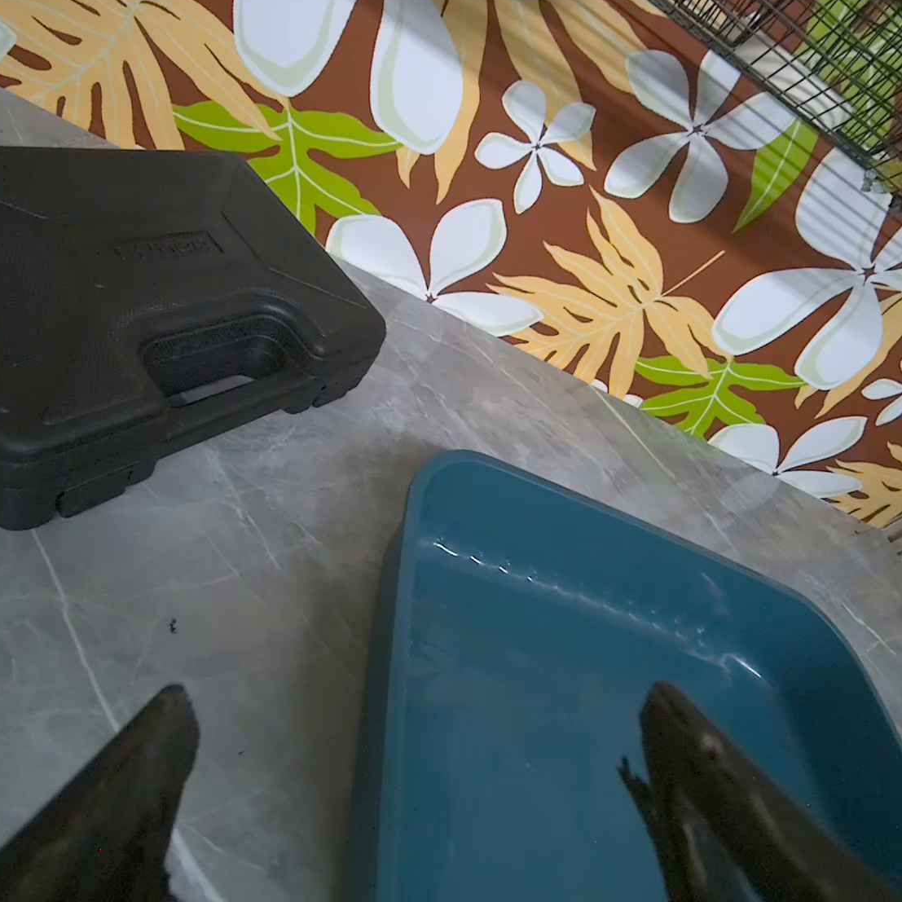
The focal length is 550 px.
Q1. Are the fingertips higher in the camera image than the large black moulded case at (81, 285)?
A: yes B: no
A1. B

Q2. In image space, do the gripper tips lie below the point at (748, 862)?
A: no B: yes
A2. A

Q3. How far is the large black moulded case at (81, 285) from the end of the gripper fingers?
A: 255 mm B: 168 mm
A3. A

